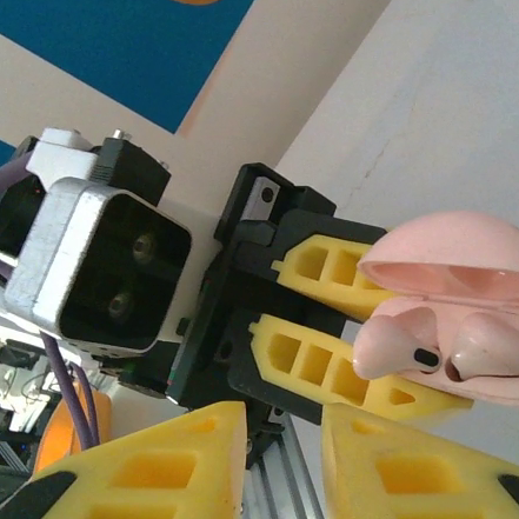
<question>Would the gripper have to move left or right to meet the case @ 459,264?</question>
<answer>right</answer>
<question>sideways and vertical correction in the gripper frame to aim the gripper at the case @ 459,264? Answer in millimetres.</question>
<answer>right 36 millimetres / up 28 millimetres</answer>
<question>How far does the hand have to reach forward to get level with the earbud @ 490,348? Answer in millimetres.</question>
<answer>8 millimetres</answer>
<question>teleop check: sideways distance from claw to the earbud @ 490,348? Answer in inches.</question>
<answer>right 1.7 inches</answer>
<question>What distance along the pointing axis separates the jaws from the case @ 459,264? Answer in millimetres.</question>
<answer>17 millimetres</answer>
